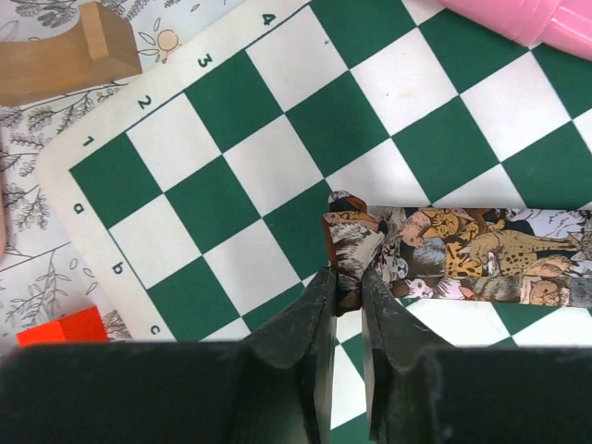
Input: Give the lateral move that would center the gripper on the pink marker.
A: 0.092 m to the right B: 0.092 m to the left
Output: A
Input: Distance, please: fingertips to the green-and-white chessboard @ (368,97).
A: 0.089 m B: 0.176 m
Output: A
Input: The wooden block @ (80,327), left or right of the fingertips, and how much?
A: 0.135 m to the left B: 0.135 m to the right
Output: A
Input: The pink marker is how far from the camera?
A: 0.077 m B: 0.156 m C: 0.038 m D: 0.019 m
Output: B
Input: How far is the wooden block @ (80,327) beyond where the jaws currently end, along the gripper axis? (in meters)
Output: 0.006 m
